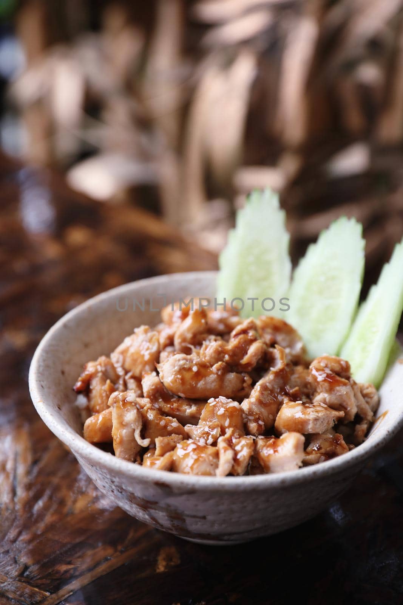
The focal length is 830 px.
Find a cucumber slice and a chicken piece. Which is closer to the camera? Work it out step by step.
Cucumber slice: at (328, 287), depth ≈ 34.1 cm
Chicken piece: at (202, 379), depth ≈ 29.3 cm
Depths: 29.3 < 34.1
Closer to the camera: chicken piece
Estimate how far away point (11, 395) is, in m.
0.36
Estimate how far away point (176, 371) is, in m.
0.29
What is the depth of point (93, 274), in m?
0.45
